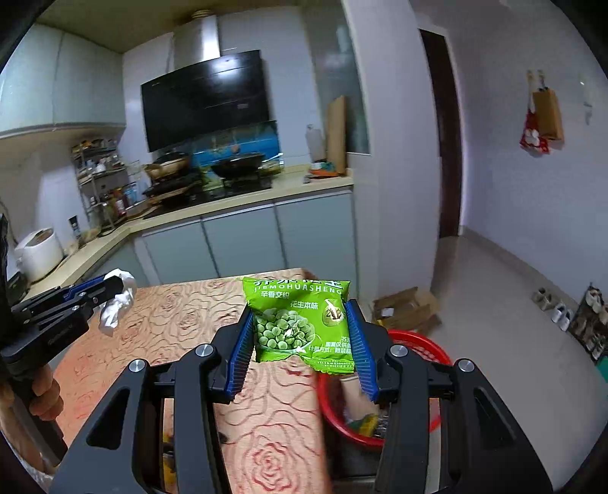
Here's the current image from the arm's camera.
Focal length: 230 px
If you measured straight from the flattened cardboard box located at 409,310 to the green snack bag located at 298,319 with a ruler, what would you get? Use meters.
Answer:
1.031 m.
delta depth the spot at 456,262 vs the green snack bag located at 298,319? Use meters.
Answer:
1.504 m.
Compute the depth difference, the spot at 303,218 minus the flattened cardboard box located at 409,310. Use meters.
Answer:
0.147 m.
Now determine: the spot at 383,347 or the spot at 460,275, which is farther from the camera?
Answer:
The spot at 460,275.
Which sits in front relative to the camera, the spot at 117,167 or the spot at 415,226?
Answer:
The spot at 415,226.
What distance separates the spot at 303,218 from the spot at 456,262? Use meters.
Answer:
1.378 m.
